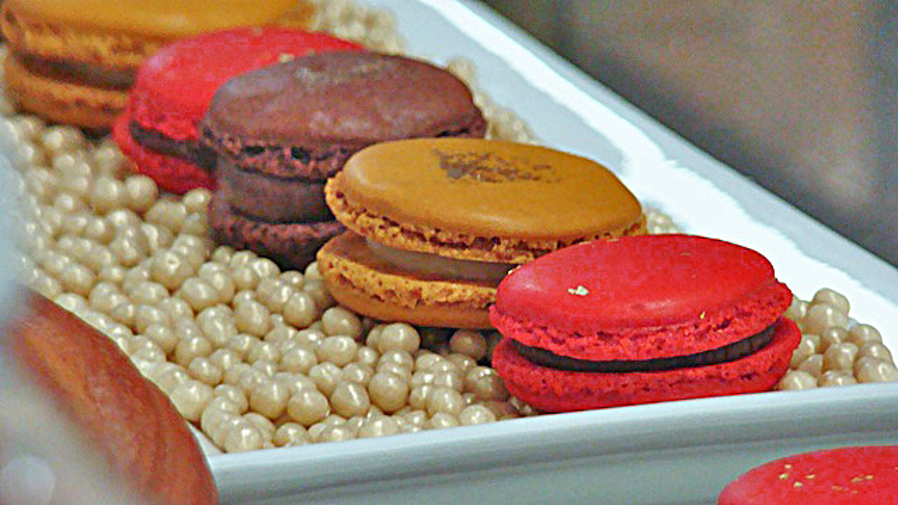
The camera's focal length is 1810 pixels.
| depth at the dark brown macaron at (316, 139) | 30.3cm |
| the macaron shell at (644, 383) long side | 3.8cm |
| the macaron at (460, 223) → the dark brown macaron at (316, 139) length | 4.5cm |
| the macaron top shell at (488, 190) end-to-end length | 4.7cm |
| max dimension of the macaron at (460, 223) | 4.8cm |
